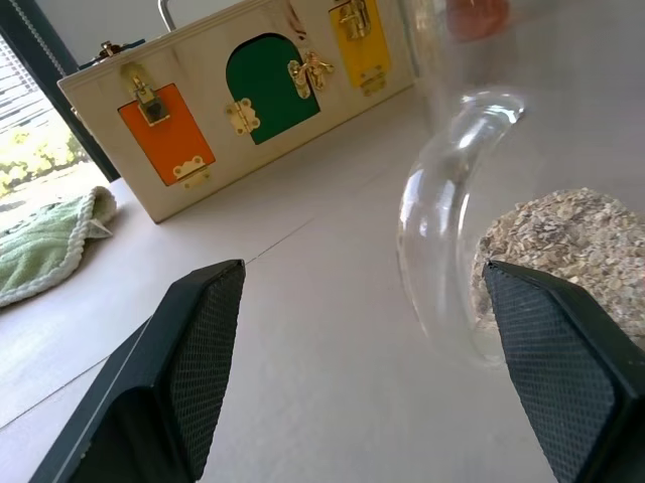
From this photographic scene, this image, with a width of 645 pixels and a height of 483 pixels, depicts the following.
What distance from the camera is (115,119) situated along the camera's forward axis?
299 mm

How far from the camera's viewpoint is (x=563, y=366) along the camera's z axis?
0.226 ft

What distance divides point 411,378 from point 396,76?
33.0 centimetres

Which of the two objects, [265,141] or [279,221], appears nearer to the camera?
[279,221]

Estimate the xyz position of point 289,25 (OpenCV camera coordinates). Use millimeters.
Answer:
(-28, -181, 329)

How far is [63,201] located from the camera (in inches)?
15.26

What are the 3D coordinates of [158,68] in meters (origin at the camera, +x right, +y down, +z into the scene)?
(-0.124, -0.132, 0.299)

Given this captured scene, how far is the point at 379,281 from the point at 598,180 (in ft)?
0.381

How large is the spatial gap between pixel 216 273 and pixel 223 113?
27.7 cm

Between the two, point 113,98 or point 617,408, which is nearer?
point 617,408

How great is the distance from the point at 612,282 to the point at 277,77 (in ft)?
0.976

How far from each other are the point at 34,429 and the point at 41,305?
13.3cm

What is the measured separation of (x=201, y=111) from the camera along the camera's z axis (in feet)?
1.063

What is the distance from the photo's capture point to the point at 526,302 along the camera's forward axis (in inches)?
3.22

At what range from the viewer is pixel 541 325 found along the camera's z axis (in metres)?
0.076

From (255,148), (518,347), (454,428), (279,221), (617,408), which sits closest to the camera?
(617,408)

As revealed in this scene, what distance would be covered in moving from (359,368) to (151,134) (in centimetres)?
25.7

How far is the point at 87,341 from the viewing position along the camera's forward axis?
233mm

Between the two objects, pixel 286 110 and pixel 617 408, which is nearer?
pixel 617 408

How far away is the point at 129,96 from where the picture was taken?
297mm

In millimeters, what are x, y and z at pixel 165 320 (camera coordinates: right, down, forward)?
(-27, 14, 69)

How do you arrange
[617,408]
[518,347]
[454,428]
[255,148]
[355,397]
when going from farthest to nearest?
[255,148] → [355,397] → [454,428] → [518,347] → [617,408]

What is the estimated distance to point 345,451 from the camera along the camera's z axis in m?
0.128
